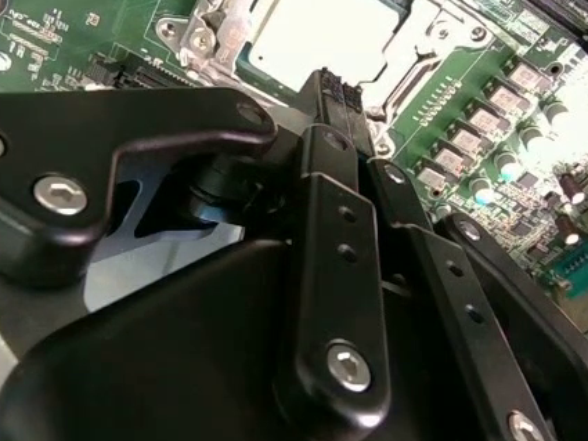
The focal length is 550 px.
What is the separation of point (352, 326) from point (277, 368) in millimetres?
12

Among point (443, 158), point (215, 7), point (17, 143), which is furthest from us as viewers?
point (443, 158)

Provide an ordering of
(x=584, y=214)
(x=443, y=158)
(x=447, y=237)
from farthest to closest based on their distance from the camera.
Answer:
(x=584, y=214), (x=443, y=158), (x=447, y=237)

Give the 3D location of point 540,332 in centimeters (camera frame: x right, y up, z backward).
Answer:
(4.8, -2.2, -10.8)

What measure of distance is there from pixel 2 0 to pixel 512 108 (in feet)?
0.631

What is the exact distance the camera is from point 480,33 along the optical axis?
0.627ft

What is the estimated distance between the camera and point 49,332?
7.1cm

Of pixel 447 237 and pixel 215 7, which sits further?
pixel 215 7

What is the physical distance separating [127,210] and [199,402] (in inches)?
1.82

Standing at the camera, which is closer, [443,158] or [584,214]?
[443,158]

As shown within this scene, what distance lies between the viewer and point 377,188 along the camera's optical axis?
126 mm

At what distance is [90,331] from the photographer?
0.065 m

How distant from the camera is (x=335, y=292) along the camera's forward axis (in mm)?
80

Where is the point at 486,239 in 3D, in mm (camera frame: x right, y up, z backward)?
(46, -5, -131)

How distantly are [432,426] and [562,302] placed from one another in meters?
0.210

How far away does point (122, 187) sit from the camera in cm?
9.8

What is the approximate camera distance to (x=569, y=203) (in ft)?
0.773

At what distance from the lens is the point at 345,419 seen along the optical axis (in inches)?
2.55

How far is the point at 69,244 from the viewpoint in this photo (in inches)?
2.80

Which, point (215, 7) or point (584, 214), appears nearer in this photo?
point (215, 7)

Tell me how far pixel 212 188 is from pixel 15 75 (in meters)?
0.146

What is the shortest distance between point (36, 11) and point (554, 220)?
8.94 inches

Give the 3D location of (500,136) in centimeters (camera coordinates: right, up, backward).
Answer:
(8.2, 3.3, -21.7)
